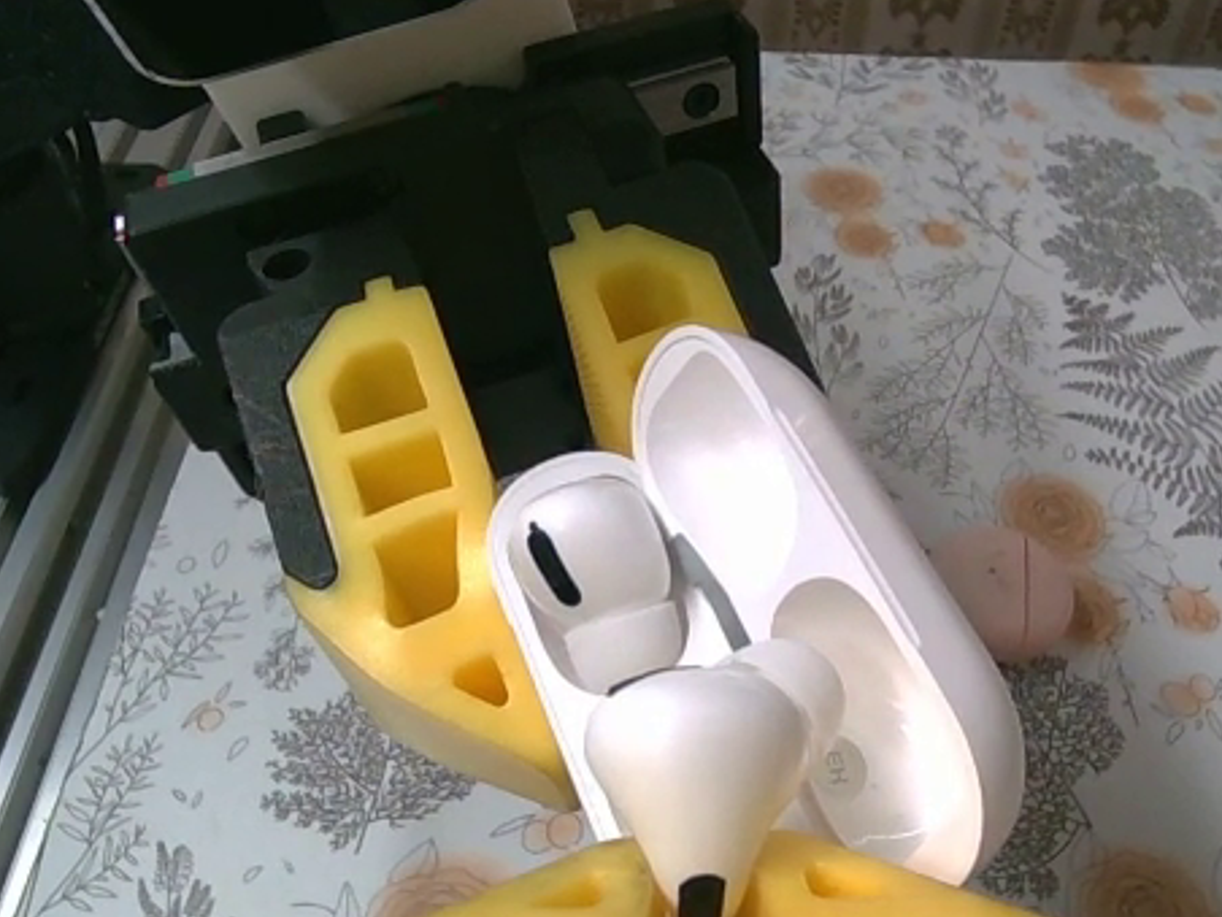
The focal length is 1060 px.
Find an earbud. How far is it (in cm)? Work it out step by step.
Location: (588, 553)
Edge pixels: (537, 608), (668, 555)
Size in pixels = sqrt((668 - 537)**2 + (608 - 555)**2) = 141 px
True size ~ 1.4 cm
Distance from the camera = focal length * true size / size in pixels = 1060 * 1.4 / 141 = 10.5 cm
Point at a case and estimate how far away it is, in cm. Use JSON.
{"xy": [769, 499], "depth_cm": 10.1}
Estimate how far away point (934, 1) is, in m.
0.69
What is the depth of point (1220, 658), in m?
0.35
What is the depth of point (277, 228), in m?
0.14
